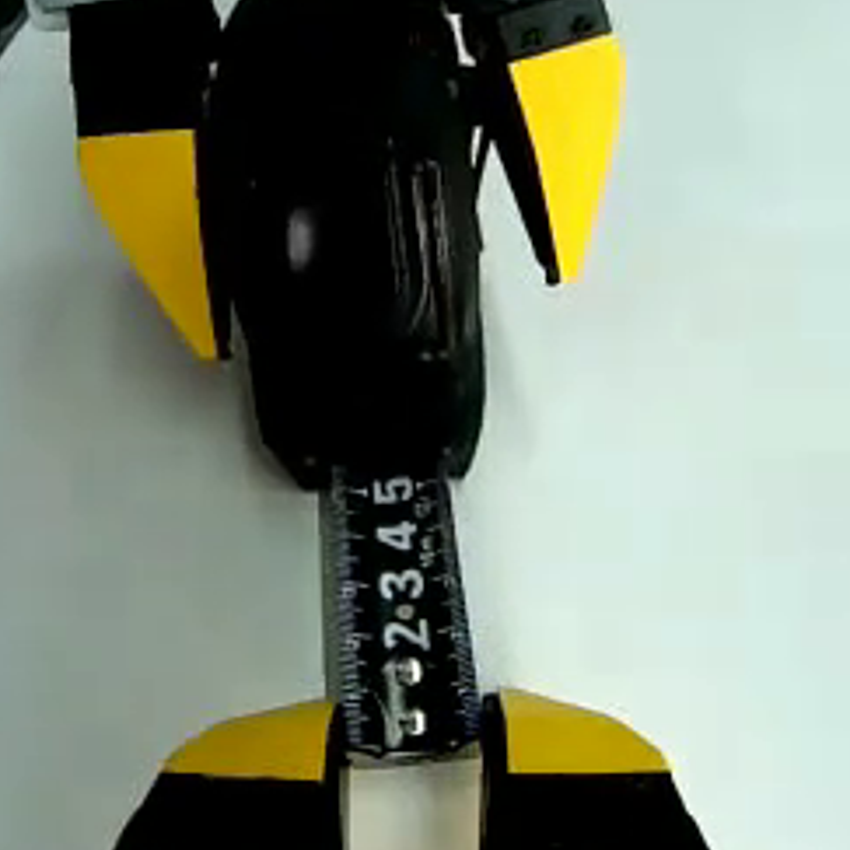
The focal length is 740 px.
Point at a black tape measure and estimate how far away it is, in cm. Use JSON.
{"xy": [404, 676], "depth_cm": 11.7}
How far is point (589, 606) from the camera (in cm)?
13.4
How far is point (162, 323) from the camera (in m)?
0.19
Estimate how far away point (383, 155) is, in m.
0.13
